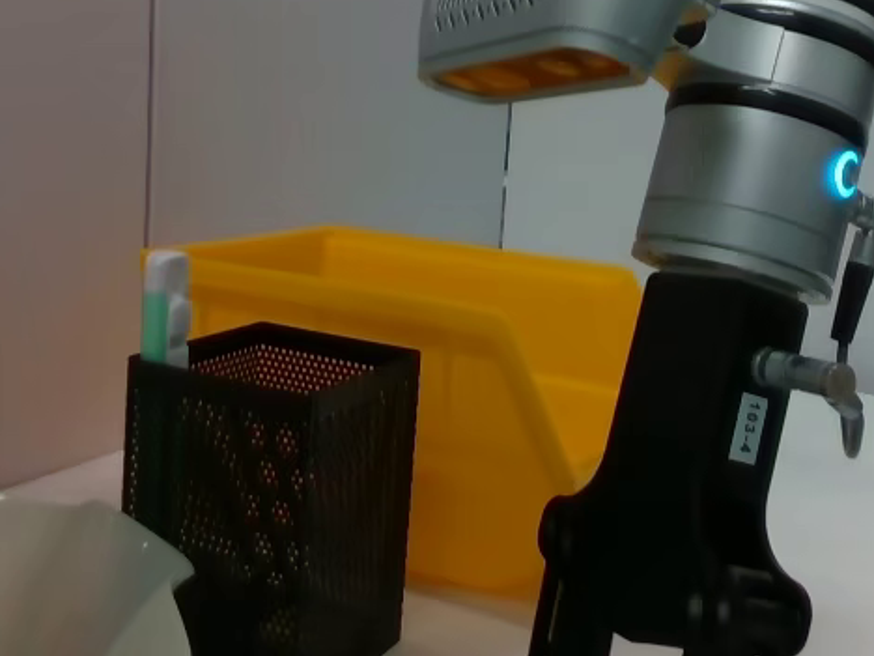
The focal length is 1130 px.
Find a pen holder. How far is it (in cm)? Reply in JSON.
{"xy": [279, 483], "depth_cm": 36.1}
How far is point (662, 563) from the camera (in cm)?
28.7
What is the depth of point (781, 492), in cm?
61.7
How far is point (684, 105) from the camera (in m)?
0.319
